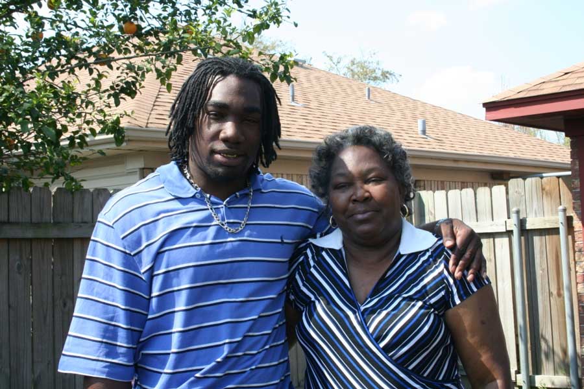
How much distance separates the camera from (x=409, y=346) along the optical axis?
7.68 feet

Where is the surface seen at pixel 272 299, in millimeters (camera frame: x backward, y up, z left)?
(-2502, -393, 74)

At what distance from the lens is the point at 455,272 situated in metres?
2.39

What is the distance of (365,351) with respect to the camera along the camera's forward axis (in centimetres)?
238

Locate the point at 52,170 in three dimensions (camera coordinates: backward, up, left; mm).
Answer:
(-5703, 208, 2051)

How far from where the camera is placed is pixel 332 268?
2637mm

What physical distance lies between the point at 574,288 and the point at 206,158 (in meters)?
4.95

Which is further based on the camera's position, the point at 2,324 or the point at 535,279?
the point at 535,279

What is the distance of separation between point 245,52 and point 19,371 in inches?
121

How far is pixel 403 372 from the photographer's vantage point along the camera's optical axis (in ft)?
7.68

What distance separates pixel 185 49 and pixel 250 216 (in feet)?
11.0

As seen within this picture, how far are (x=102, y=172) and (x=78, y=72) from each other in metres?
3.13

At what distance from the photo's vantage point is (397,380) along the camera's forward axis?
91.8 inches

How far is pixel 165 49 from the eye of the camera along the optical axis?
565cm

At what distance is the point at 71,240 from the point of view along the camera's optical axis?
548 cm

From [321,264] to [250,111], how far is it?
0.68 m

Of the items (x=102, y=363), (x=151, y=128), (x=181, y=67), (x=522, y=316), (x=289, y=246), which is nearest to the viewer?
(x=102, y=363)

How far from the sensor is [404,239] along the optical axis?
8.48 feet

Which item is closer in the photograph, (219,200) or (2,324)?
(219,200)

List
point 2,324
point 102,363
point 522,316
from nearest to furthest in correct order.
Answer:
point 102,363
point 2,324
point 522,316

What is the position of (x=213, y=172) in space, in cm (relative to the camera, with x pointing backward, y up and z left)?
(-246, 8, 29)

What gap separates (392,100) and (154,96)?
787 cm
